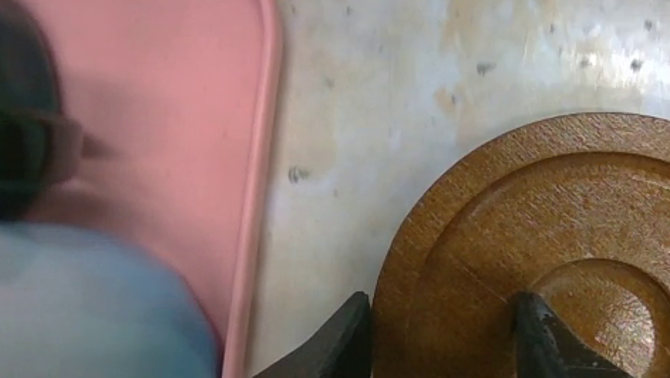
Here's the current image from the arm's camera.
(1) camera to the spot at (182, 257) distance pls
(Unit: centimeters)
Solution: 17.6 cm
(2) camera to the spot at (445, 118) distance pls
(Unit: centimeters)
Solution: 15.7 cm
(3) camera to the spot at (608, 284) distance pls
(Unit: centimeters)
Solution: 13.4 cm
